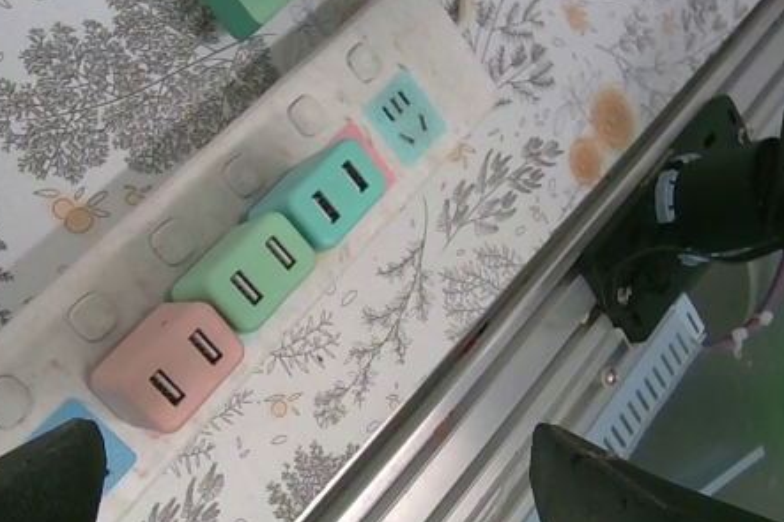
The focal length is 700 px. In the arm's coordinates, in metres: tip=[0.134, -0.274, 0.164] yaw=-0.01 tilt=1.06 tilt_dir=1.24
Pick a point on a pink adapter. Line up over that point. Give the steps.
Pink adapter: pixel (169, 370)
Spot straight below the gripper: (192, 431)
Error right in the image: about -0.009 m
Error up in the image: about 0.019 m
Image right, in the arm's axes = (cos(yaw), sin(yaw)) = (cos(-0.01), sin(-0.01)) = (1.000, -0.010)
Image up, in the arm's axes = (-sin(yaw), cos(yaw)) = (0.010, 1.000)
Move = error right * image right + error up * image up = -0.009 * (1.000, -0.010) + 0.019 * (0.010, 1.000) = (-0.009, 0.019) m
New position = tip + move = (0.134, -0.274) + (-0.009, 0.019) = (0.125, -0.255) m
Length of the move = sqrt((-0.009)^2 + 0.019^2) = 0.021 m
Already lined up (within 0.02 m)? 0.021 >= 0.02, so no
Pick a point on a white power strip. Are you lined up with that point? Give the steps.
White power strip: pixel (87, 301)
Spot straight below the gripper: (192, 431)
Error right in the image: about -0.026 m
Error up in the image: about 0.046 m
Image right, in the arm's axes = (cos(yaw), sin(yaw)) = (cos(-0.01), sin(-0.01)) = (1.000, -0.010)
Image up, in the arm's axes = (-sin(yaw), cos(yaw)) = (0.010, 1.000)
Move = error right * image right + error up * image up = -0.026 * (1.000, -0.010) + 0.046 * (0.010, 1.000) = (-0.026, 0.046) m
New position = tip + move = (0.134, -0.274) + (-0.026, 0.046) = (0.108, -0.228) m
Length of the move = sqrt((-0.026)^2 + 0.046^2) = 0.053 m
Lined up (within 0.02 m)? 0.053 >= 0.02, so no
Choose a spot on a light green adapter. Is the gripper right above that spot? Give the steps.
Light green adapter: pixel (248, 273)
Spot straight below the gripper: (192, 431)
Error right in the image: about 0.017 m
Error up in the image: about 0.052 m
Image right, in the arm's axes = (cos(yaw), sin(yaw)) = (cos(-0.01), sin(-0.01)) = (1.000, -0.010)
Image up, in the arm's axes = (-sin(yaw), cos(yaw)) = (0.010, 1.000)
Move = error right * image right + error up * image up = 0.017 * (1.000, -0.010) + 0.052 * (0.010, 1.000) = (0.018, 0.052) m
New position = tip + move = (0.134, -0.274) + (0.018, 0.052) = (0.152, -0.222) m
Length of the move = sqrt(0.018^2 + 0.052^2) = 0.055 m
Lined up (within 0.02 m)? 0.055 >= 0.02, so no
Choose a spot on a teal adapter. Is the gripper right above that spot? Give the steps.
Teal adapter: pixel (331, 195)
Spot straight below the gripper: (192, 431)
Error right in the image: about 0.048 m
Error up in the image: about 0.082 m
Image right, in the arm's axes = (cos(yaw), sin(yaw)) = (cos(-0.01), sin(-0.01)) = (1.000, -0.010)
Image up, in the arm's axes = (-sin(yaw), cos(yaw)) = (0.010, 1.000)
Move = error right * image right + error up * image up = 0.048 * (1.000, -0.010) + 0.082 * (0.010, 1.000) = (0.049, 0.082) m
New position = tip + move = (0.134, -0.274) + (0.049, 0.082) = (0.183, -0.192) m
Length of the move = sqrt(0.049^2 + 0.082^2) = 0.096 m
Lined up (within 0.02 m)? 0.096 >= 0.02, so no
